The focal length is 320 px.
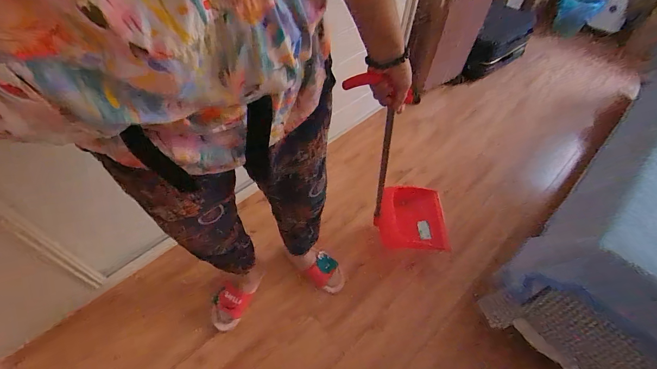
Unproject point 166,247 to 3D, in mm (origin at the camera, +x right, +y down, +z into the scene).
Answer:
(-579, 224, 1128)

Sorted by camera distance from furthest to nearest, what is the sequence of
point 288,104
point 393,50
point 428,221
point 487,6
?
point 487,6 → point 428,221 → point 393,50 → point 288,104

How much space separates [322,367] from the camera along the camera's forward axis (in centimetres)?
109.2

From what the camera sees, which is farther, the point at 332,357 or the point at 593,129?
the point at 593,129

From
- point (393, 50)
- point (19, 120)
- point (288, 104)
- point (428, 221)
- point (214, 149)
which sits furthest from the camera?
point (428, 221)

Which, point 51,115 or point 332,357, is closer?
point 51,115

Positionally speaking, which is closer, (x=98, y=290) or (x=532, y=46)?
(x=98, y=290)

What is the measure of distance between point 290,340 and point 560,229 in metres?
0.980

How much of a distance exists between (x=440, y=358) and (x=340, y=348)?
331 mm

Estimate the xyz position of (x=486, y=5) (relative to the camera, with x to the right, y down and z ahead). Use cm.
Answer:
(91.5, -103.8, 183.1)

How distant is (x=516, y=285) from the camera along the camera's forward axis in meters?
1.053

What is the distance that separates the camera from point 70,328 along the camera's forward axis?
0.998 metres

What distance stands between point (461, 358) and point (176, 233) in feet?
3.088

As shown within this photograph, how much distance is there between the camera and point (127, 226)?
92.8 centimetres

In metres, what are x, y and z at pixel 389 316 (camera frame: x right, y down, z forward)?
(0.217, 0.472, 1.133)

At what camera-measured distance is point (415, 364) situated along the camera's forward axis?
1055 mm

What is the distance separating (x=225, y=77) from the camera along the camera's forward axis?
269mm

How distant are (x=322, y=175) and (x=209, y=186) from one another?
0.859 ft

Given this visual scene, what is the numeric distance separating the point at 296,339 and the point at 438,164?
4.075 feet

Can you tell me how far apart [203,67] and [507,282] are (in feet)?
3.824

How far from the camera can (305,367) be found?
1.098 m

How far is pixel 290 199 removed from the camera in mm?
783

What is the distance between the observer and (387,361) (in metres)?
1.079
